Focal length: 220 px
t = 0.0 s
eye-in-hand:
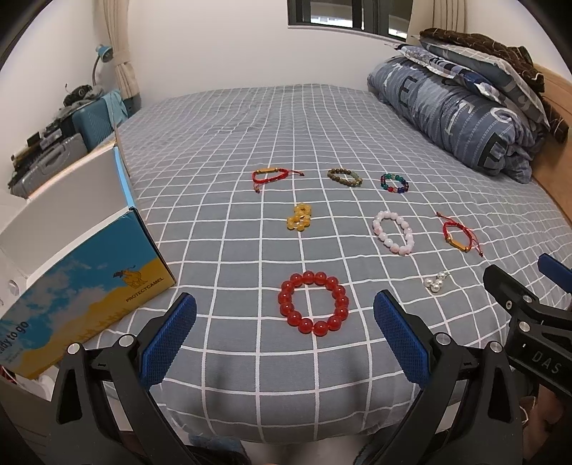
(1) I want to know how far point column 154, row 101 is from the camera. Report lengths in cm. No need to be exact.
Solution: 102
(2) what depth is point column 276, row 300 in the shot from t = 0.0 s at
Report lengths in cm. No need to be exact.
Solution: 21
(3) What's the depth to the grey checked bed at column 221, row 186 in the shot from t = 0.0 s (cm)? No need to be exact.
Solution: 37
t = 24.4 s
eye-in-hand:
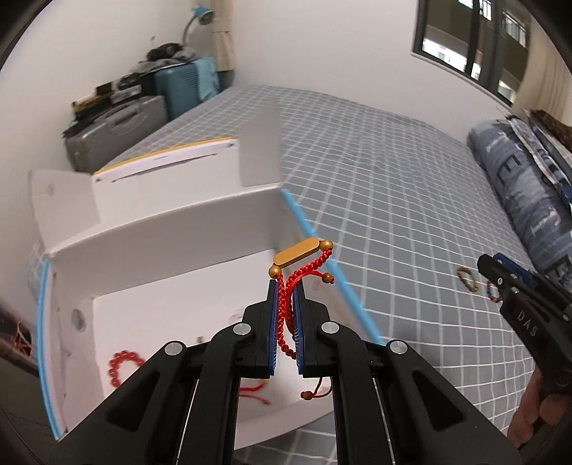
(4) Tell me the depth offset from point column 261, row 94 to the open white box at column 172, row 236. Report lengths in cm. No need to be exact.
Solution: -70
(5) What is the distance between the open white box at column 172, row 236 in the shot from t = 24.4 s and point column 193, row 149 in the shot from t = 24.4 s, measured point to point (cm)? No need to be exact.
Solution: 25
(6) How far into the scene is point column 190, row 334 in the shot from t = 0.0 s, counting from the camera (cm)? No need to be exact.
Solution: 18
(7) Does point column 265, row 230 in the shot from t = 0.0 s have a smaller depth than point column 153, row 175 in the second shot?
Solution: Yep
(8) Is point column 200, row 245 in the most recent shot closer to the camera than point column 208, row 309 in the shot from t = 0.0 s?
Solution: Nope
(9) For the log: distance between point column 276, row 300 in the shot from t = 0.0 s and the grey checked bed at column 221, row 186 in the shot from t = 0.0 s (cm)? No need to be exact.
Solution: 24
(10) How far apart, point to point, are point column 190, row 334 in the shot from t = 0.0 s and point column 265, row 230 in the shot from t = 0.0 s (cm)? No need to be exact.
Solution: 16
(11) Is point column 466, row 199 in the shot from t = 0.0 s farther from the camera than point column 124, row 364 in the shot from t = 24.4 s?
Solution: Yep
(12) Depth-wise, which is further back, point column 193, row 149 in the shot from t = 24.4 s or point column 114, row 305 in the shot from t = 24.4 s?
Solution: point column 193, row 149 in the shot from t = 24.4 s
